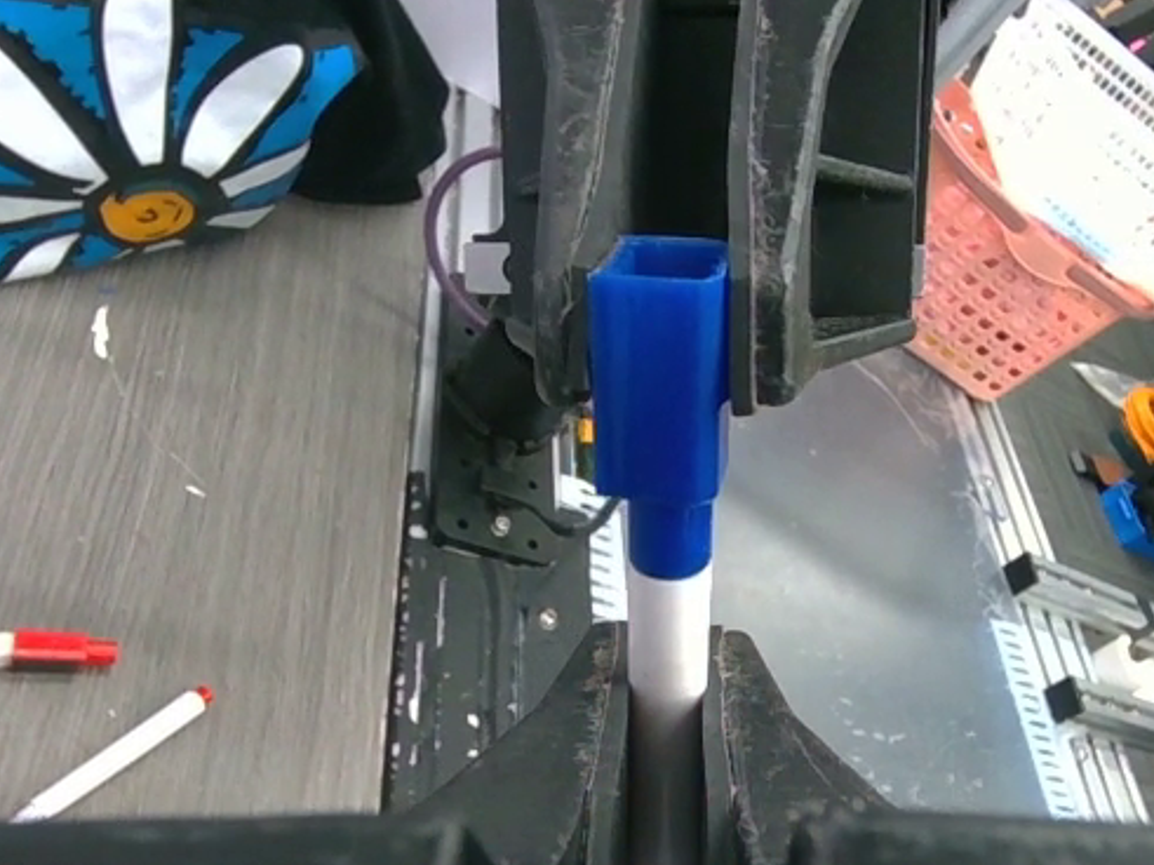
Work out how long the blue cap is.
approx. 3.4cm
The blue cap — how wide is it in reality?
approx. 1.2cm
What's nearer the camera in this picture, the blue cap or the white pen @ (156,729)?
the blue cap
